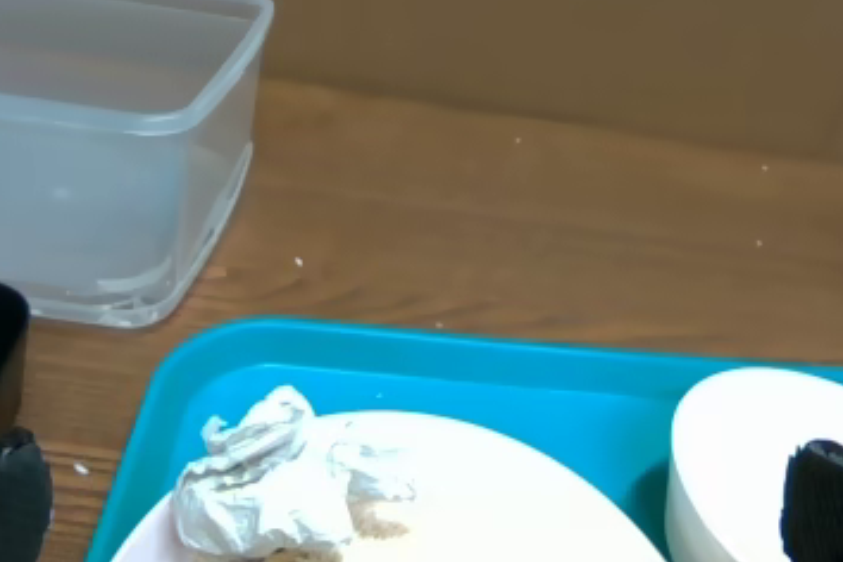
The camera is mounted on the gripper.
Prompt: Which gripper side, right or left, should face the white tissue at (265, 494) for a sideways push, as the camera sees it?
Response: left

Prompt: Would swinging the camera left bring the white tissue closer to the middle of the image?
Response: yes

